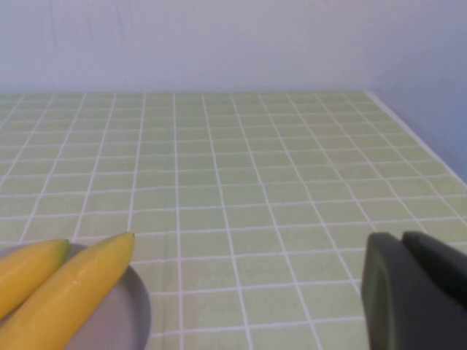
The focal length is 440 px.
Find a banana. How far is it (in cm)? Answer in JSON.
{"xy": [46, 322], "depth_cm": 28.1}
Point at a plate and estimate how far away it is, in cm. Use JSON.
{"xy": [119, 326], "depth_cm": 33.1}
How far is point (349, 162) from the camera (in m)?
0.560
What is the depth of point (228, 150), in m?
0.580
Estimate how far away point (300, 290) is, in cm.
36.7
